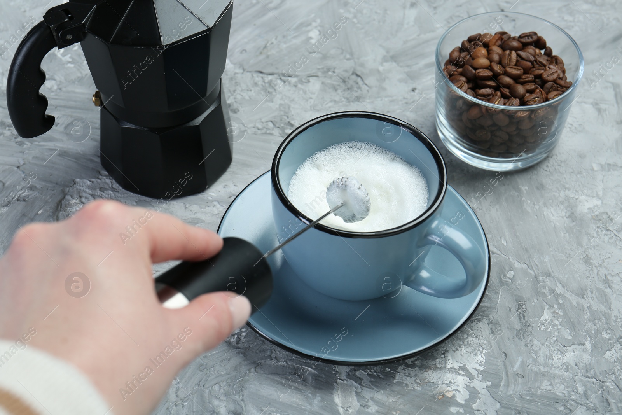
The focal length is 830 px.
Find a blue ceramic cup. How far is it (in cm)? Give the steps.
Location: (371, 249)
Edges: (285, 137), (461, 296)
Apparent size = sqrt((461 - 285)^2 + (296 - 137)^2) = 237 px
Real size ≈ 11.6 cm
Depth = focal length * real size / apparent size = 830 * 11.6 / 237 = 40.6 cm
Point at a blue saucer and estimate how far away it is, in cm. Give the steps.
Location: (353, 318)
Edges: (218, 233), (466, 320)
Apparent size = sqrt((466 - 218)^2 + (320 - 233)^2) = 263 px
Real size ≈ 13.3 cm
Depth = focal length * real size / apparent size = 830 * 13.3 / 263 = 42.0 cm
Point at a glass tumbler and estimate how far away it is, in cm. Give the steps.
Location: (502, 121)
Edges: (483, 167), (528, 15)
Apparent size = sqrt((528 - 483)^2 + (167 - 15)^2) = 159 px
Real size ≈ 9.8 cm
Depth = focal length * real size / apparent size = 830 * 9.8 / 159 = 51.2 cm
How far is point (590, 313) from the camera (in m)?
0.455
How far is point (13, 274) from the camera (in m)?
0.330
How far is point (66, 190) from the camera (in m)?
0.503
